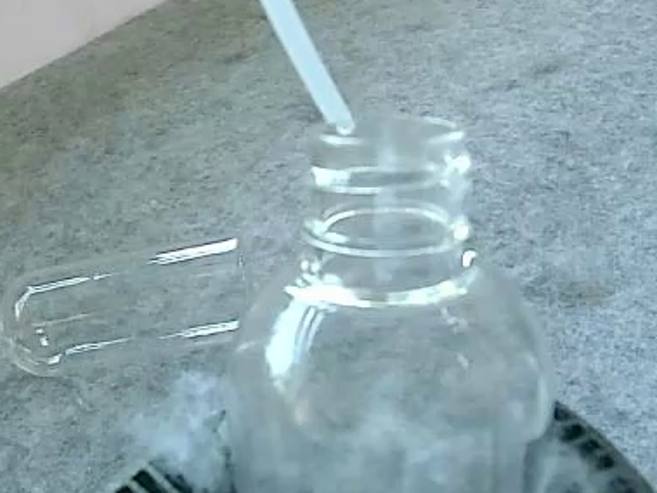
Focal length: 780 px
- nearer to lens (point (175, 198) / point (281, 80)): Point (175, 198)
- estimated 3D distance, point (545, 65) to point (645, 235): 162 mm
- point (219, 19) distance from point (281, 80): 123 mm
- farther of point (545, 65) and point (645, 235): Point (545, 65)
- depth diff point (564, 2) - point (583, 327): 234 mm
- distance camera to point (219, 19): 574 mm
- dist point (175, 198) to point (583, 327): 202 mm
